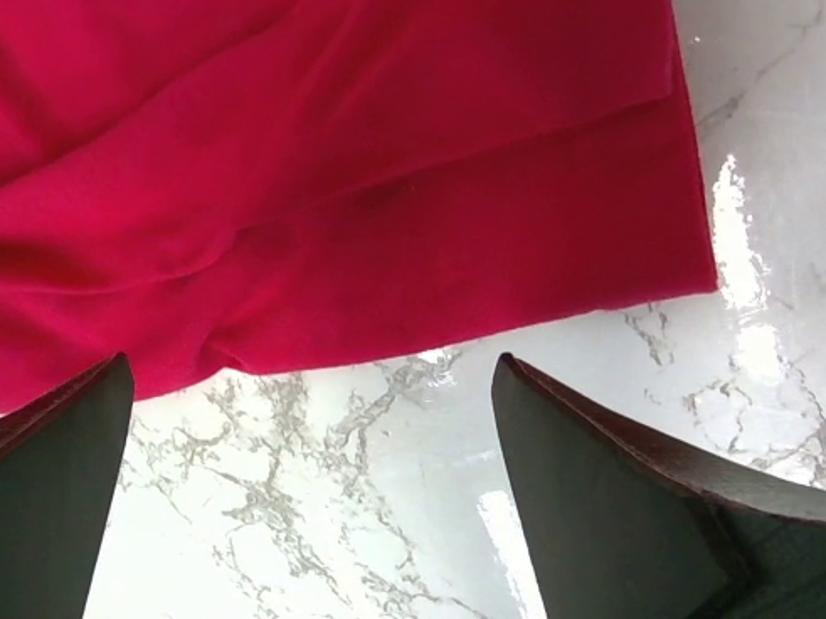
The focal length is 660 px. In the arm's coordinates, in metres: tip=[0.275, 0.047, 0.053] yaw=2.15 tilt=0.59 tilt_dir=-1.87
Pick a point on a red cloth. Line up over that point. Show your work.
Red cloth: at (199, 126)
Spot straight below the gripper: (365, 307)
Gap right in the picture ≈ -0.049 m
Gap up in the picture ≈ 0.045 m
Picture right, in the arm's axes = (cos(yaw), sin(yaw)) = (cos(2.15), sin(2.15)) = (-0.547, 0.837)
Picture up, in the arm's axes = (-sin(yaw), cos(yaw)) = (-0.837, -0.547)
Move = gap right * picture right + gap up * picture up = -0.049 * (-0.547, 0.837) + 0.045 * (-0.837, -0.547) = (-0.011, -0.066) m
Target = tip + move = (0.275, 0.047) + (-0.011, -0.066) = (0.264, -0.019) m
Length of the move = sqrt((-0.011)^2 + (-0.066)^2) = 0.067 m
Lined up to begin with (within 0.02 m)? 0.067 >= 0.02, so no
